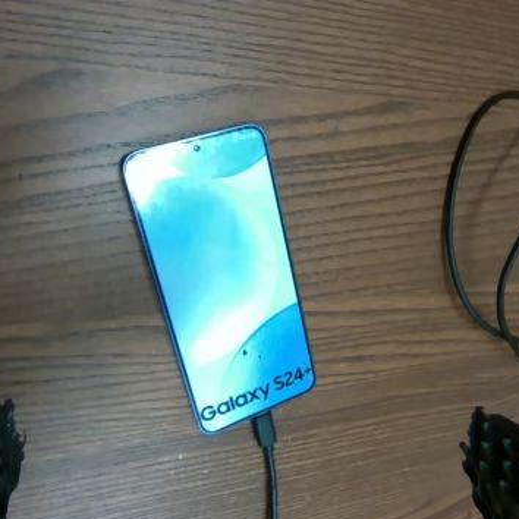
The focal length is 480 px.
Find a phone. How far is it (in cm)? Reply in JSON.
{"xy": [198, 178], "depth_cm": 23.7}
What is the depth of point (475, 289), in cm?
33.6
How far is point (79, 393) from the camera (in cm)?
24.2
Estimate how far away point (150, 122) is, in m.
0.233
